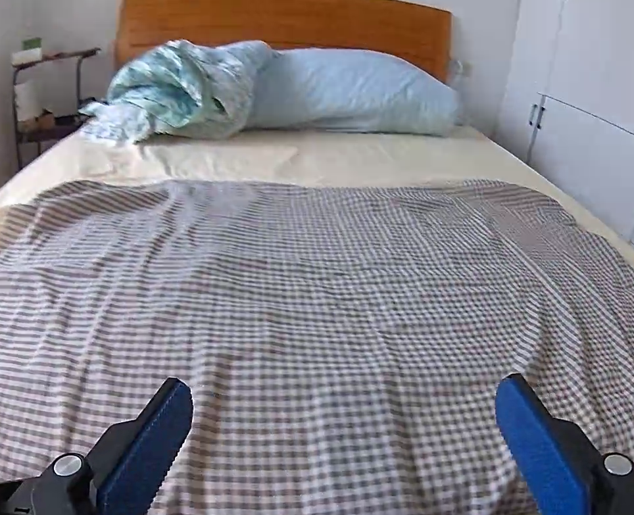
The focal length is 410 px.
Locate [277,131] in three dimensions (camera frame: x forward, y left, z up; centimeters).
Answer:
(138.5, 14.4, 44.4)

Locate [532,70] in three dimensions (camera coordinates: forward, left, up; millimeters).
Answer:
(1841, -1171, 1054)

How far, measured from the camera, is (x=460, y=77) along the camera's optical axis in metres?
2.045

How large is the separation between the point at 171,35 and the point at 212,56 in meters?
0.767

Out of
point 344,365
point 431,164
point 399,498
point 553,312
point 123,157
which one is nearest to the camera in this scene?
point 399,498

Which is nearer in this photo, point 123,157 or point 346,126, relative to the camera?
point 123,157

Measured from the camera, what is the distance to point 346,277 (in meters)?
0.662

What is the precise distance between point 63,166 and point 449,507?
1.218 meters

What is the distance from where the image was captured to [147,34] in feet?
5.457

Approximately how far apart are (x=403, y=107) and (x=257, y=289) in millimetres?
1088

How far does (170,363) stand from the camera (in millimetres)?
438

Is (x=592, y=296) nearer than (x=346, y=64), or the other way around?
(x=592, y=296)

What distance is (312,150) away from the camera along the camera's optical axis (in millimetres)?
1217

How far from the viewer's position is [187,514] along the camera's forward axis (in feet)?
0.986

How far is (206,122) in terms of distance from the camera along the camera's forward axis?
1220 millimetres

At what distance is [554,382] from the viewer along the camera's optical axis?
1.542 ft

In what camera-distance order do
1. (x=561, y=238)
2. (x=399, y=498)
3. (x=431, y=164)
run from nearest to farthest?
(x=399, y=498), (x=561, y=238), (x=431, y=164)

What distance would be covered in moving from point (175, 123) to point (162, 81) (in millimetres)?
147

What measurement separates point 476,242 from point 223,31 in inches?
64.19

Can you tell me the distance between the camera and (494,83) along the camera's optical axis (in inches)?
83.36

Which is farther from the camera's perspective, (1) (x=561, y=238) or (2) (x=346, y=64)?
(2) (x=346, y=64)

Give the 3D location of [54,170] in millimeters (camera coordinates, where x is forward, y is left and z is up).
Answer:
(973, 761, 254)

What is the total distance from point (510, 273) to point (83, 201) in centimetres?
85.2
